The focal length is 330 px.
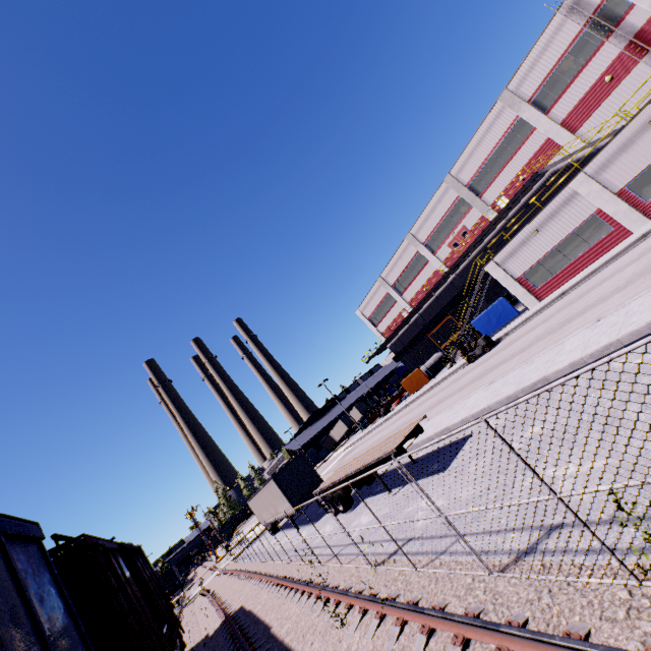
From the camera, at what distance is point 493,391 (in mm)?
13219

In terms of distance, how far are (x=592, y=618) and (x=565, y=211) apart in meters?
25.8

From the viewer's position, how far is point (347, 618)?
678 cm

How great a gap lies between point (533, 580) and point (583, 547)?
76 centimetres

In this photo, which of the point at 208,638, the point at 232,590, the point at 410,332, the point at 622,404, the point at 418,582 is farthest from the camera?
the point at 410,332

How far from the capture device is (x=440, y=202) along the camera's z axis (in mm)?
36094

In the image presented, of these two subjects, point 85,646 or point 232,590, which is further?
point 232,590

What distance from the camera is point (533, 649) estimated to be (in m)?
3.31

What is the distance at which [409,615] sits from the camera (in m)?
5.20

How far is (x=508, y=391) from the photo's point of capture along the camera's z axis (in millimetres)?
11742

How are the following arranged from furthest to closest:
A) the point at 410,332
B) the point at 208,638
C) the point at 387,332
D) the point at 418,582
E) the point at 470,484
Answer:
the point at 387,332 > the point at 410,332 > the point at 208,638 > the point at 470,484 > the point at 418,582

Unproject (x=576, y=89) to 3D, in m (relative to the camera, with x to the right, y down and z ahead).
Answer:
(19.34, -18.24, 25.11)

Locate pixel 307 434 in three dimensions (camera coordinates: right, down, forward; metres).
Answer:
(-4.30, 26.39, 78.56)

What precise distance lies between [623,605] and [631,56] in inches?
1347

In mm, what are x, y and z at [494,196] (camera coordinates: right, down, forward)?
(16699, -12687, 32094)

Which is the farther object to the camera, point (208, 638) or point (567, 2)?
point (567, 2)

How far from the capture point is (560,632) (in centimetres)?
336

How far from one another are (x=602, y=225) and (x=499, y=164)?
13.0 meters

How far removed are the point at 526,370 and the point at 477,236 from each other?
23.2m

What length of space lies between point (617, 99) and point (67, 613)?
3769 centimetres

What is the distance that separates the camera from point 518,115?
28.2 meters

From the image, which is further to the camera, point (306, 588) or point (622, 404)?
point (306, 588)

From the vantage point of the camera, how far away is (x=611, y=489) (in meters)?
3.00
